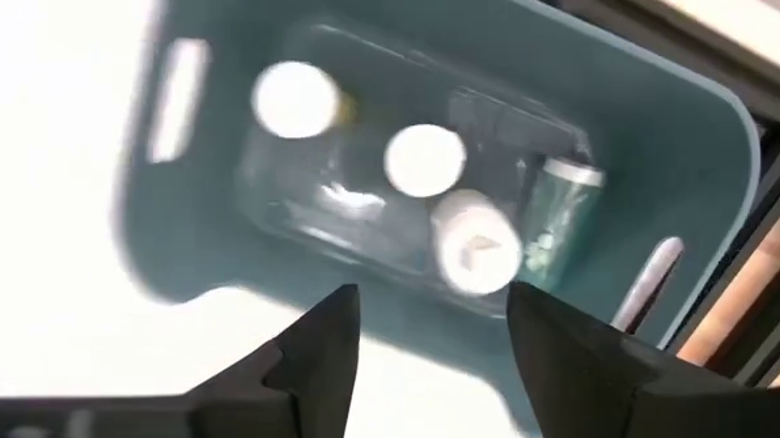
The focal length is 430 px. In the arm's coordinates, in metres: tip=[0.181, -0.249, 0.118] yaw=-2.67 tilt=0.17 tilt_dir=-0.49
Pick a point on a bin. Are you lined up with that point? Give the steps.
Bin: pixel (195, 222)
Where the gripper would land: (444, 248)
Offset right in the picture ≈ -0.109 m
Offset up in the picture ≈ 0.005 m
Picture right, in the arm's axes = (cos(yaw), sin(yaw)) = (cos(-2.67), sin(-2.67)) = (-0.891, -0.454)
Picture up, in the arm's axes = (-sin(yaw), cos(yaw)) = (0.454, -0.891)
Move = offset right · picture right + offset up · picture up = -0.109 · (-0.891, -0.454) + 0.005 · (0.454, -0.891) = (0.099, 0.045) m
New position = tip + move = (0.181, -0.249) + (0.099, 0.045) = (0.280, -0.204) m
Length of the move = √(0.099² + 0.045²) = 0.109 m
Lined up (within 0.02 m)? 0.109 ≥ 0.02, so no
